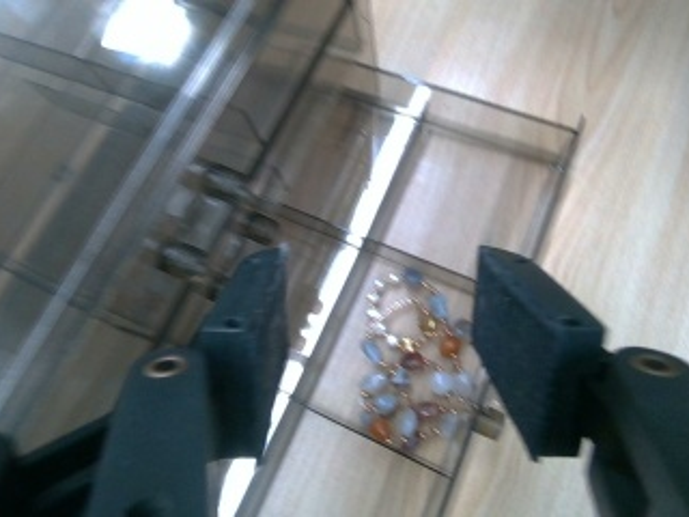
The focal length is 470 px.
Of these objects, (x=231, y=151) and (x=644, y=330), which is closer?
(x=231, y=151)

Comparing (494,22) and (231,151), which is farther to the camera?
(494,22)

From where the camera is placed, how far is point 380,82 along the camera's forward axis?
0.24m

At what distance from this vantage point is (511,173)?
0.720 ft

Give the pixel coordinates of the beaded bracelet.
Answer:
[412, 371]

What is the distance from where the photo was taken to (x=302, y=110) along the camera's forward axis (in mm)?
174

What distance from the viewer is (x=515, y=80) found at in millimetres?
236

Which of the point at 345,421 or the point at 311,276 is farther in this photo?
the point at 311,276

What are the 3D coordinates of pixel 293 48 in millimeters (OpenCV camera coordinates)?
(-17, -68, 152)

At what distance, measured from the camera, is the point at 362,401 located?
195 millimetres

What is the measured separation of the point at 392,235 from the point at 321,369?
68mm

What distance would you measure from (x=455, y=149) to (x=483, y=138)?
0.01 m

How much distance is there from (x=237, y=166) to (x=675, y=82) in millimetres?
213

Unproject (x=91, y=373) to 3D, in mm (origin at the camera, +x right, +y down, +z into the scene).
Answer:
(-65, 30, 118)

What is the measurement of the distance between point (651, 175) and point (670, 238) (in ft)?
0.10

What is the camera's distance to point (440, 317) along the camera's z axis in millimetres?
202

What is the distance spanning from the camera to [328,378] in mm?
200

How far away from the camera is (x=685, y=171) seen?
0.21m
